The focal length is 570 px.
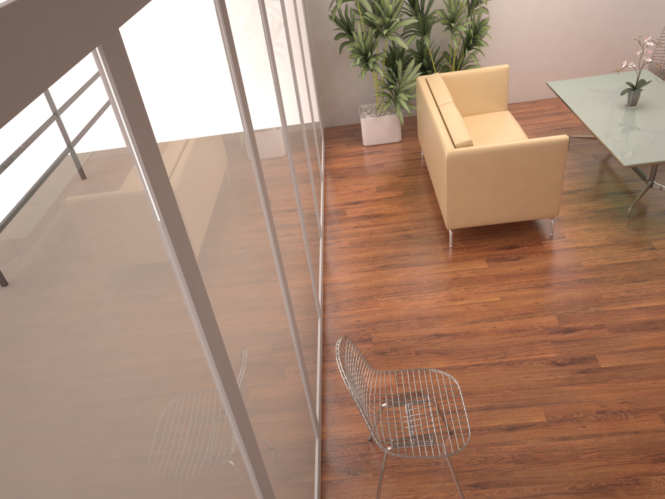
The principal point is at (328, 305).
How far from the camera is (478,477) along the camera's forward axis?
2.92 metres

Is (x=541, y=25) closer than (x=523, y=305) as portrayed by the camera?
No

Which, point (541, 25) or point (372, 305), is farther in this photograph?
point (541, 25)

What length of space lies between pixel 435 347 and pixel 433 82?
8.95ft

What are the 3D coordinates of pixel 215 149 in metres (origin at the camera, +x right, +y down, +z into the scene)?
(-0.31, -0.43, 1.57)

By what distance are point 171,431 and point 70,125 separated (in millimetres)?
541

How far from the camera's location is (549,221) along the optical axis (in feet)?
15.3

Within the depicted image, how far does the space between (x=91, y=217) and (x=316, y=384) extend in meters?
2.59

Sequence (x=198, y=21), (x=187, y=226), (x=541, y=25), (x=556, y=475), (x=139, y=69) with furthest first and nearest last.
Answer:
(x=541, y=25) → (x=556, y=475) → (x=198, y=21) → (x=187, y=226) → (x=139, y=69)

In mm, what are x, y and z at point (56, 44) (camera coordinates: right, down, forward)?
(-361, -346, 762)

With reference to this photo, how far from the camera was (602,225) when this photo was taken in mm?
4509

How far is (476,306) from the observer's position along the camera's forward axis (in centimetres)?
396

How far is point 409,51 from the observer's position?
608 centimetres

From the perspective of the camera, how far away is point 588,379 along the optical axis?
131 inches

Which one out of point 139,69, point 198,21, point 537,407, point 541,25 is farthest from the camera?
point 541,25

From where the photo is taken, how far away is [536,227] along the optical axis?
15.2 feet

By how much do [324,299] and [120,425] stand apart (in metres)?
3.42

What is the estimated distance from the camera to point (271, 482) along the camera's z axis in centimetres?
184

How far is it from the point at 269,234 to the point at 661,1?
605 centimetres

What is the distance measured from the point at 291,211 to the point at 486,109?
3.34m

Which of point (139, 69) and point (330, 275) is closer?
point (139, 69)

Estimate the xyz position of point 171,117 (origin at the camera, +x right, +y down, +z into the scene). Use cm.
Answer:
(-33, -40, 122)

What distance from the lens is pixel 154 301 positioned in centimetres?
102
